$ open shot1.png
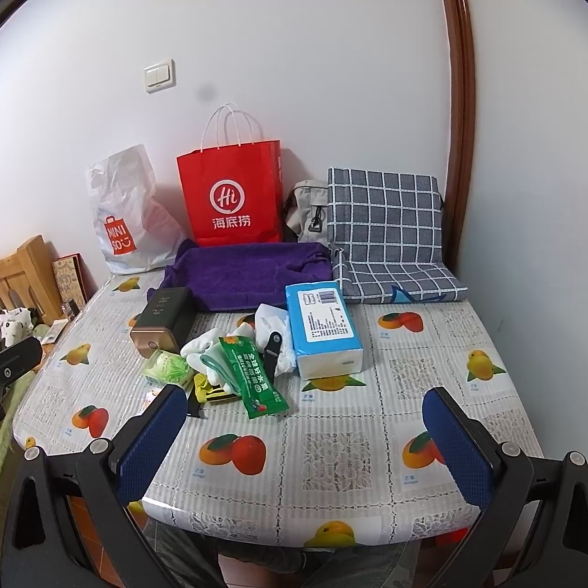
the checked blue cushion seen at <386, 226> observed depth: 57.8cm.
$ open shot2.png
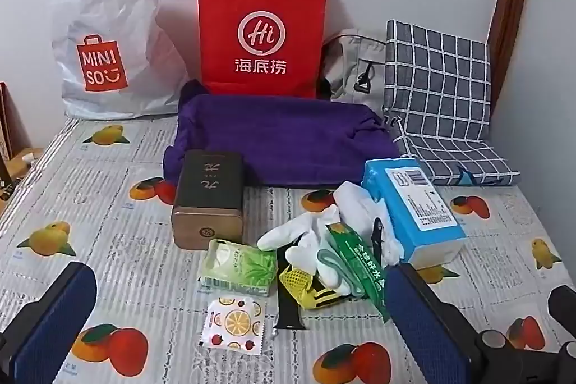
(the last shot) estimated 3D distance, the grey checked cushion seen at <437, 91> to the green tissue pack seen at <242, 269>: 50.5cm.
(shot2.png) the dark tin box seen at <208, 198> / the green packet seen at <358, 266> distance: 18.1cm.
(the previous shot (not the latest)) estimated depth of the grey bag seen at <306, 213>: 64.1cm.
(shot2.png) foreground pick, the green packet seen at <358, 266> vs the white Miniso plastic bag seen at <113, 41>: The green packet.
